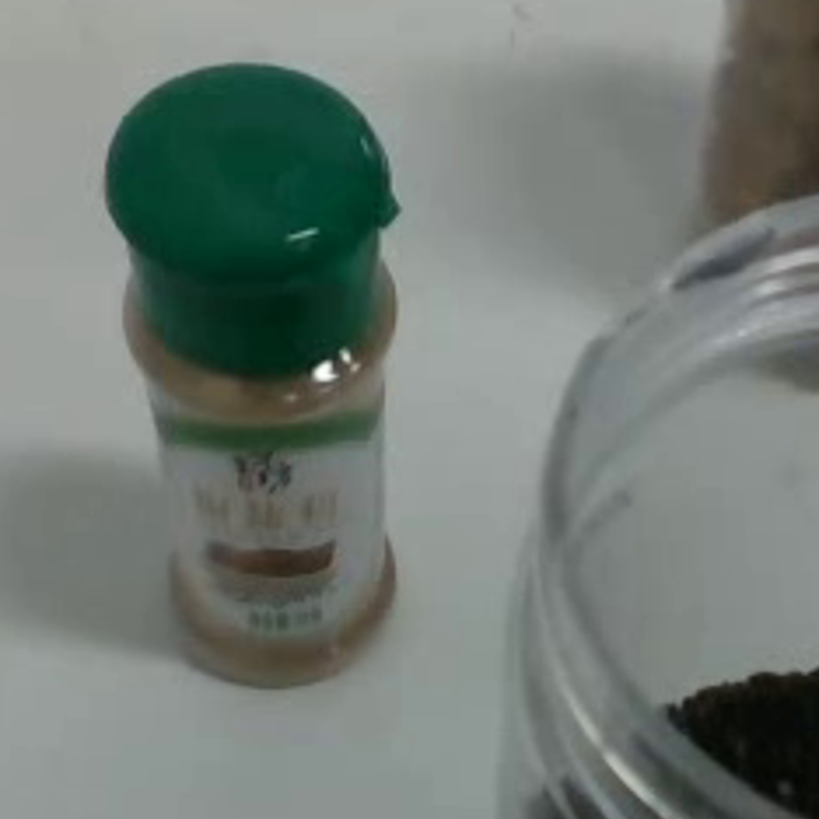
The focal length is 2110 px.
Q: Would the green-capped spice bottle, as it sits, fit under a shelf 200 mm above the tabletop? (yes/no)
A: Yes.
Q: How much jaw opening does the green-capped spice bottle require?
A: 32 mm.
